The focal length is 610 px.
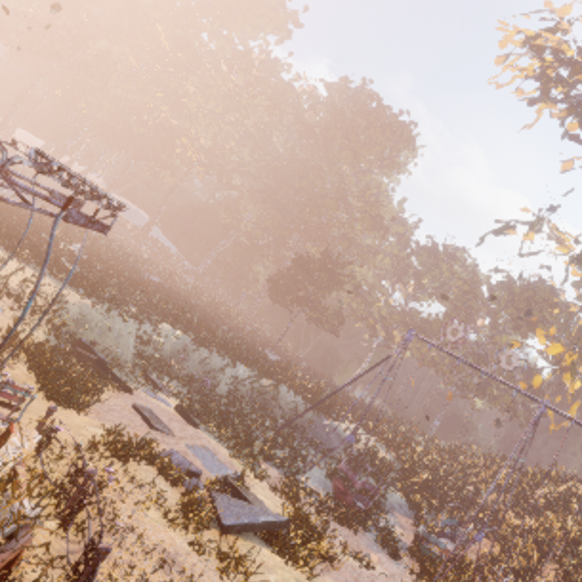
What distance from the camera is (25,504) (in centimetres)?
795

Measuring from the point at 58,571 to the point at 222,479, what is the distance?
714 cm

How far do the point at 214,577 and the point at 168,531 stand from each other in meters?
1.07

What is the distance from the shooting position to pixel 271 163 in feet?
194

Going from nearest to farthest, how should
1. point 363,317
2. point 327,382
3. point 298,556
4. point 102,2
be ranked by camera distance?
point 298,556 → point 327,382 → point 102,2 → point 363,317

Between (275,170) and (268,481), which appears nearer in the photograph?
(268,481)

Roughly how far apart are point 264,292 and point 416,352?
55.7 ft

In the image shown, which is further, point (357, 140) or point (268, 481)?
point (357, 140)

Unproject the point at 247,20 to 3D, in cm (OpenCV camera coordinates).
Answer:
(-503, -3180, 6881)

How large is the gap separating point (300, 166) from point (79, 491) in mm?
58487

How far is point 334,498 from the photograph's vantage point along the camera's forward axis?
852 inches

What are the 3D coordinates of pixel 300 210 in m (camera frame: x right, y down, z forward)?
(1.21, -8.01, 58.79)

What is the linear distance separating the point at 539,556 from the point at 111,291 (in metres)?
20.1

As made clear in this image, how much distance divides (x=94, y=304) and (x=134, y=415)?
6.78 metres

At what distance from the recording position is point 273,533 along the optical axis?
14.8 m

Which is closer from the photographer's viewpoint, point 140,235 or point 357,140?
point 357,140

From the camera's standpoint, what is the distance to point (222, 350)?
102ft

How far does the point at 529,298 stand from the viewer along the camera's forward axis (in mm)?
55775

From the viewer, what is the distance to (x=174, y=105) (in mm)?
68129

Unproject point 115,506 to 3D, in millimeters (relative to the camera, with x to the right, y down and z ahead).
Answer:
(-2629, 3265, 11211)

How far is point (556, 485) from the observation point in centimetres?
3342

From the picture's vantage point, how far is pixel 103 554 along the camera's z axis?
8091mm

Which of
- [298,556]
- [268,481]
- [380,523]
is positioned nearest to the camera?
[298,556]
